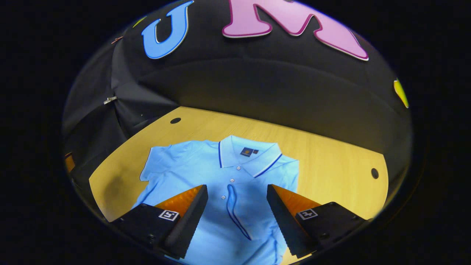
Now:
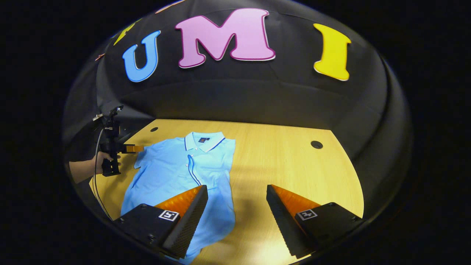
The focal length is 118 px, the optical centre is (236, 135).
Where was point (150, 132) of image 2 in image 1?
[170, 124]
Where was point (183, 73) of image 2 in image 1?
[230, 46]
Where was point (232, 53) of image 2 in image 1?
[317, 33]
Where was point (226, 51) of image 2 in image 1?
[307, 27]
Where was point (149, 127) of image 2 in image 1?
[169, 116]
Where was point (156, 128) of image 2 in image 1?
[179, 119]
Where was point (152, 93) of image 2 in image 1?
[177, 72]
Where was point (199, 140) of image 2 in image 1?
[242, 152]
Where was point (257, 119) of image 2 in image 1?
[322, 129]
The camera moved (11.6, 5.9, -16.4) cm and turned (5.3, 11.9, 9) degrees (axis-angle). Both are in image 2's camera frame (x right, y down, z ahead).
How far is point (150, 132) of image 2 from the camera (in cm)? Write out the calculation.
In image 1: (170, 124)
Lens distortion: too large to triangulate
Depth ≈ 57.7 cm
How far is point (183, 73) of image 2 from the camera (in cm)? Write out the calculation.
In image 1: (230, 46)
Lens distortion: too large to triangulate
Depth ≈ 39.2 cm
